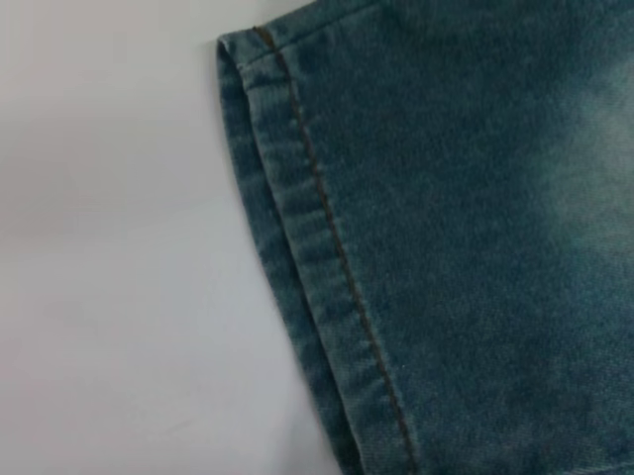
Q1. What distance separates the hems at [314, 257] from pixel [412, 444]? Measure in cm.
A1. about 7.3 centimeters

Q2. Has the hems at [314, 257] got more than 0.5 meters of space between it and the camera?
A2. no

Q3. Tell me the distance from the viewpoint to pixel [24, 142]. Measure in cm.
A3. about 22.7 centimeters

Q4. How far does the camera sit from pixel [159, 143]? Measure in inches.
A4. about 8.8 inches

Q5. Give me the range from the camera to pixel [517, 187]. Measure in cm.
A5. about 21.5 centimeters

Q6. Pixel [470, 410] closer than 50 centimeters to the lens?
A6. yes

